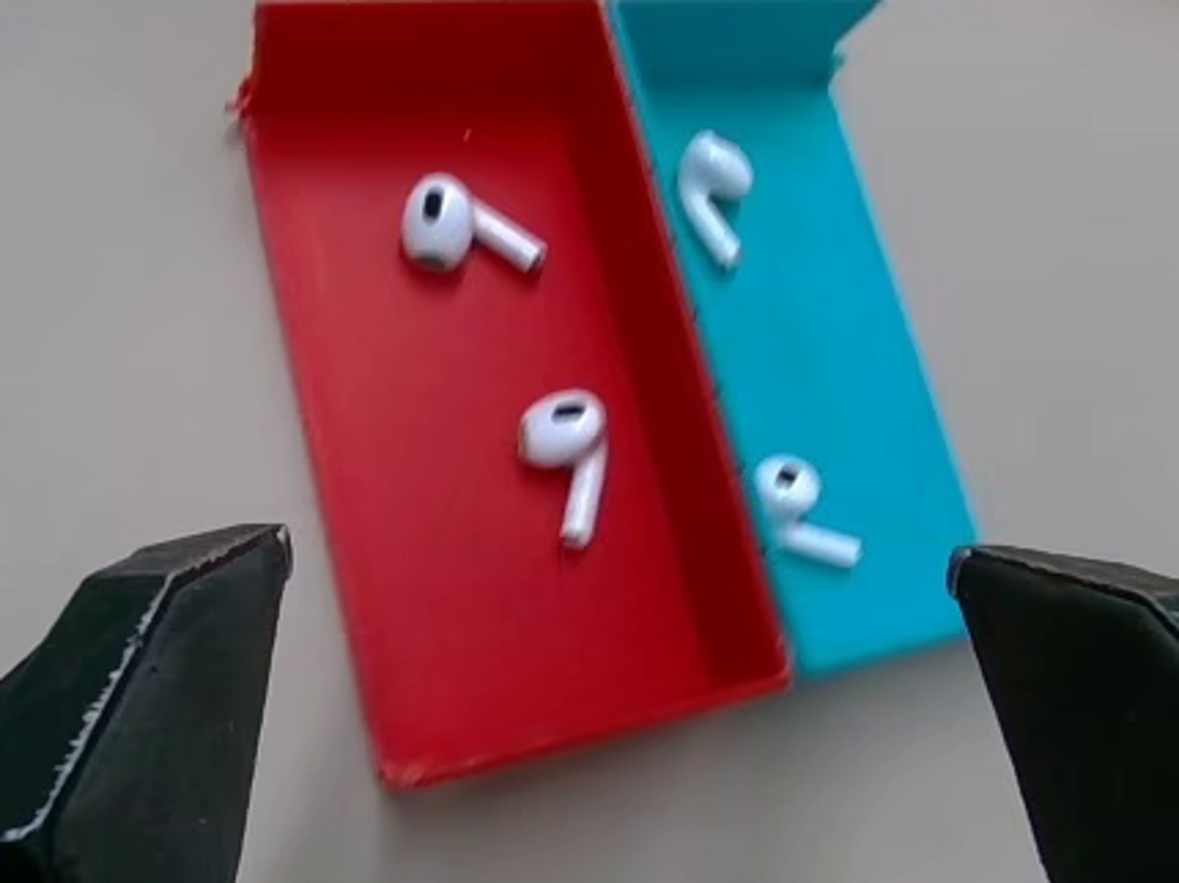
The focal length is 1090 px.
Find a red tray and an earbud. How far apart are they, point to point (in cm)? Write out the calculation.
Red tray: at (505, 645), depth: about 21.3 cm
Earbud: at (440, 226), depth: about 22.1 cm
Offset across the image: about 8.5 cm
Depth offset = 22.1 - 21.3 = 0.8 cm
Total distance = sqrt(offset across the image^2 + depth offset^2) = sqrt(8.5^2 + 0.8^2) = 8.5 cm
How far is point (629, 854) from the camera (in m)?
0.210
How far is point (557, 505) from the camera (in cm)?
22.4
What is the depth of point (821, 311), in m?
0.255
